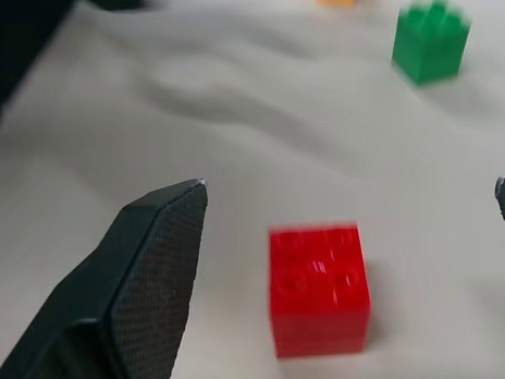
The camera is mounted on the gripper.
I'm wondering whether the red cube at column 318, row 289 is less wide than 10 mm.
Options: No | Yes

No

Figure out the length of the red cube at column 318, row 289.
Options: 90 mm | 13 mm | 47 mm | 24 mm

47 mm

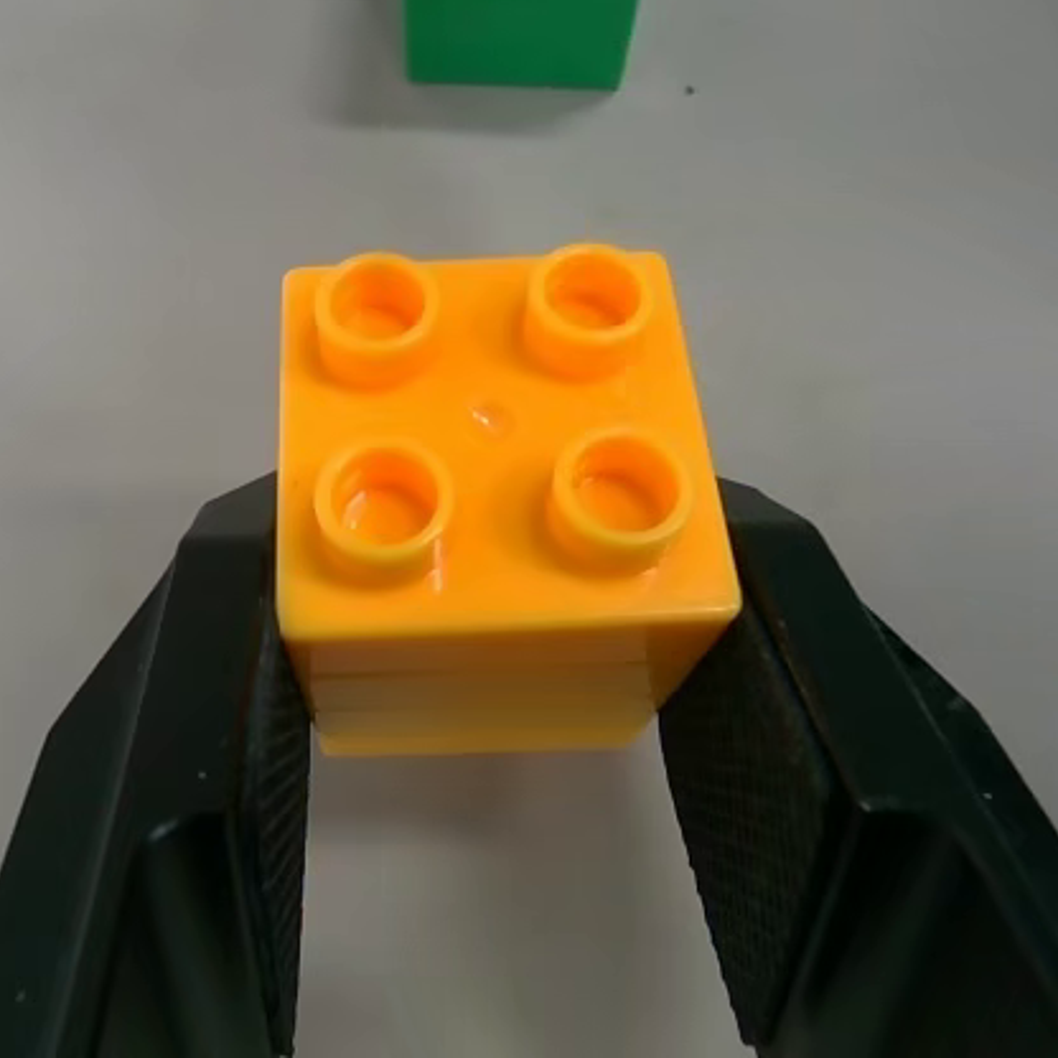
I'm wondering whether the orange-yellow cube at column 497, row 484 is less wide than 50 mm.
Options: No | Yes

Yes

